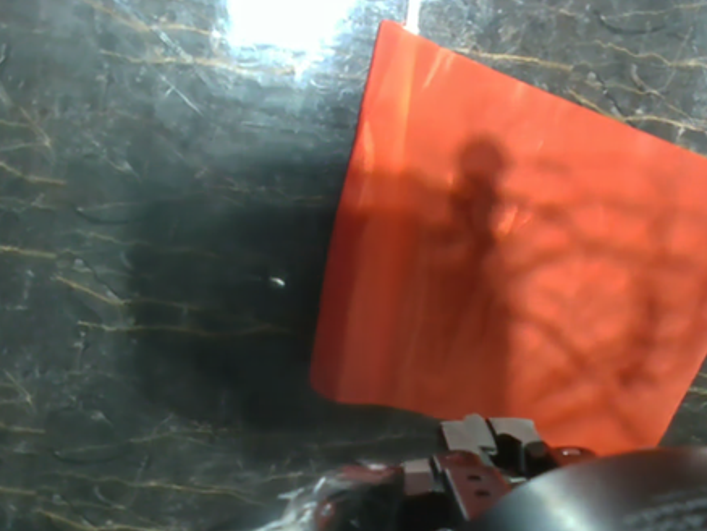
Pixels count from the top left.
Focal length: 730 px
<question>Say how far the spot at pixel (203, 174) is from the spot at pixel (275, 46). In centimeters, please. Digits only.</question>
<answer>7.7</answer>
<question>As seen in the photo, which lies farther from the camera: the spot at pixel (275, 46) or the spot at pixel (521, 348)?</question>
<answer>spot at pixel (521, 348)</answer>
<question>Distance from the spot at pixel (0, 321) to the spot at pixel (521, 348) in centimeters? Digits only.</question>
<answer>29.7</answer>
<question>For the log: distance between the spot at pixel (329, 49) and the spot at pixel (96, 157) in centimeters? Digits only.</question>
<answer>13.5</answer>
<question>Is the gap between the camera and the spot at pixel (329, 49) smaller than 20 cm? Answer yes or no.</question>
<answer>No</answer>
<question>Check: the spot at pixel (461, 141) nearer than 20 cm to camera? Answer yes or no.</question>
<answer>No</answer>
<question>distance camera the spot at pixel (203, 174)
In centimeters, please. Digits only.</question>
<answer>39.4</answer>
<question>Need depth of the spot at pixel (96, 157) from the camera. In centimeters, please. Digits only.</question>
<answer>38.7</answer>
